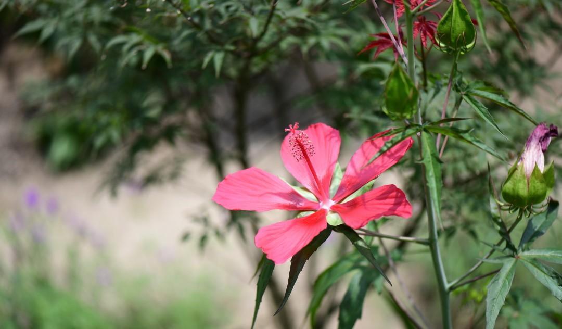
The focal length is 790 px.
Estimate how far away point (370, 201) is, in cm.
50.9
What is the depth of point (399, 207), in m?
0.494
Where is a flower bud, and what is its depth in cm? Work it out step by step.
Pixel: (532, 170)
Edges: (518, 206), (552, 124)
Size in pixels = √((552 − 518)² + (206 − 124)²) = 89 px
Actual size ≈ 5.7 cm
Depth = focal length × actual size ÷ size in pixels = 790 × 5.7 ÷ 89 = 50.6 cm
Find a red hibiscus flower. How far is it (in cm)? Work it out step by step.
Pixel: (315, 178)
Edges: (216, 202), (411, 144)
Size in pixels = √((411 − 216)² + (202 − 144)²) = 203 px
Actual size ≈ 14.1 cm
Depth = focal length × actual size ÷ size in pixels = 790 × 14.1 ÷ 203 = 54.9 cm
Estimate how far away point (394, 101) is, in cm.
46.5
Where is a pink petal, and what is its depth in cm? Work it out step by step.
Pixel: (258, 193)
Edges: (217, 187), (317, 203)
Size in pixels = √((317 − 217)² + (203 − 187)²) = 101 px
Actual size ≈ 7.0 cm
Depth = focal length × actual size ÷ size in pixels = 790 × 7.0 ÷ 101 = 54.8 cm
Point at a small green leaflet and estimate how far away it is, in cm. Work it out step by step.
Pixel: (302, 261)
Edges: (276, 314), (329, 227)
Size in pixels = √((329 − 276)² + (314 − 227)²) = 102 px
Actual size ≈ 6.4 cm
Depth = focal length × actual size ÷ size in pixels = 790 × 6.4 ÷ 102 = 49.6 cm
